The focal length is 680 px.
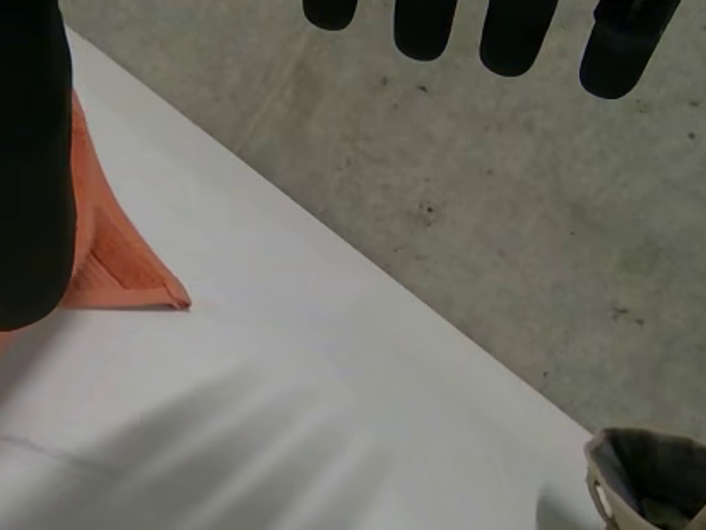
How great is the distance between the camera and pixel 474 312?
2.228ft

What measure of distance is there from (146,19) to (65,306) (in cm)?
56.6

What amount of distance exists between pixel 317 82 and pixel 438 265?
8.89 inches

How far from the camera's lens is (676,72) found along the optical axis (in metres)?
0.609

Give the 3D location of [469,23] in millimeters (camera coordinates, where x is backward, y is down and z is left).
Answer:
(-654, -227, -108)

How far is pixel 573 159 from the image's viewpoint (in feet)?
2.098

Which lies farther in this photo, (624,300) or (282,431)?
(624,300)

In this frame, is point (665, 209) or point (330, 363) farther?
point (665, 209)

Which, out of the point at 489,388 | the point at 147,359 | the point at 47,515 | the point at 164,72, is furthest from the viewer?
the point at 164,72

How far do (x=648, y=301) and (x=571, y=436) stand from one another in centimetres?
14.3

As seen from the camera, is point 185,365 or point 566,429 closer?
point 185,365

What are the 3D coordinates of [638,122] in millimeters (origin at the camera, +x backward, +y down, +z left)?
(-621, -125, -251)

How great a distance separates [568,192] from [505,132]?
8.1 centimetres

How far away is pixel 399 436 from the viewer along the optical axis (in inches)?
14.91

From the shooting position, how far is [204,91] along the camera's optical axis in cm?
74.3

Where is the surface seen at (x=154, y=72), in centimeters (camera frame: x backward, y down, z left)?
(-75.9, -21.8, 22.5)

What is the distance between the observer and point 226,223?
20.13 inches

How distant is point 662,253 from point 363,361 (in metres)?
0.333

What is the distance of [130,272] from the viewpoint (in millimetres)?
333

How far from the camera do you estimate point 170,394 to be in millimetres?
278

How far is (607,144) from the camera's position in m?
0.630

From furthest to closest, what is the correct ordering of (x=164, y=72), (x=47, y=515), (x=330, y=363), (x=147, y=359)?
(x=164, y=72) → (x=330, y=363) → (x=147, y=359) → (x=47, y=515)

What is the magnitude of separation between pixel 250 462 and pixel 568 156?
0.475m
